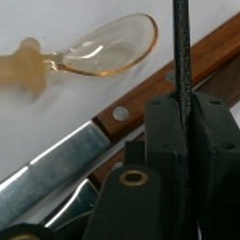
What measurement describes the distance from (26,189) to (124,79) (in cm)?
6.1

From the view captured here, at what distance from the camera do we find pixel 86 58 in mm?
158

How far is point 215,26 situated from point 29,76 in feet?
0.306

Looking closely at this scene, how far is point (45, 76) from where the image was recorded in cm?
15.3

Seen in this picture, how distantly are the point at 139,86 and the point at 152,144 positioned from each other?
6.8 centimetres

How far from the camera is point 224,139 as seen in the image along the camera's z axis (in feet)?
0.257

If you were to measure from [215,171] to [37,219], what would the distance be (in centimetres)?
7.7

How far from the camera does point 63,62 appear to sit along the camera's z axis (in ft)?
0.508

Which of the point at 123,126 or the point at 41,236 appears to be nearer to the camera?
the point at 41,236

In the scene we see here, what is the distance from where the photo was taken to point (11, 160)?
14.1 centimetres

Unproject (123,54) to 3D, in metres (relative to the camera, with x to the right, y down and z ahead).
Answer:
(0.002, -0.031, 0.162)

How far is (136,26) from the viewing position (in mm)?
169

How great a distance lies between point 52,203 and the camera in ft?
0.433

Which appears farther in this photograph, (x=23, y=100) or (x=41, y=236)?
(x=23, y=100)

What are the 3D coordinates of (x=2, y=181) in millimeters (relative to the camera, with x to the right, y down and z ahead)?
(-43, 23, 136)

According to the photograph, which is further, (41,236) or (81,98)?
(81,98)

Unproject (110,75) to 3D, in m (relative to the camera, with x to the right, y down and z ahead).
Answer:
(-0.004, -0.020, 0.157)

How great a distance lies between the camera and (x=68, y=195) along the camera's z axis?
13.0 centimetres

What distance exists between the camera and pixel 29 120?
0.486ft

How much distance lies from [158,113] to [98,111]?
0.060 m
